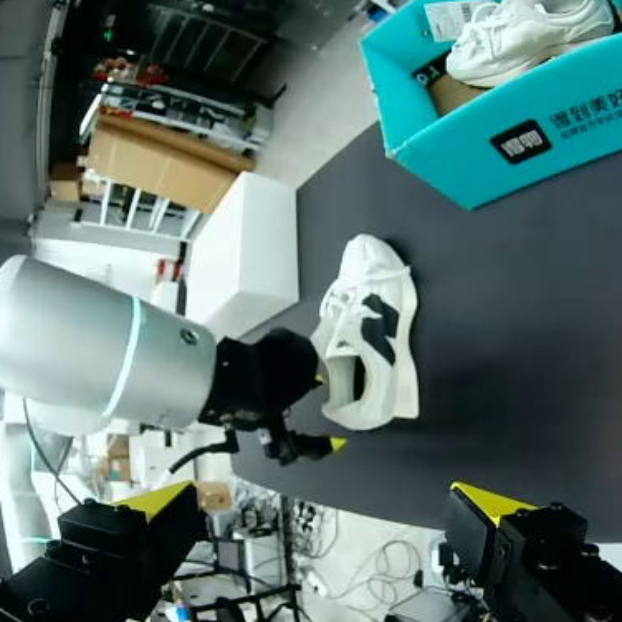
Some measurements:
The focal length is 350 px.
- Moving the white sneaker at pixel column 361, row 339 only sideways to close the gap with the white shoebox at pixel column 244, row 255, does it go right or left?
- Left
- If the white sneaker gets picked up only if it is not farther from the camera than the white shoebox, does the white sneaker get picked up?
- Yes
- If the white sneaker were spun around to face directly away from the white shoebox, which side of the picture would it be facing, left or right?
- Right
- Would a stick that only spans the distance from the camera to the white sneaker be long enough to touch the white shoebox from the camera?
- No
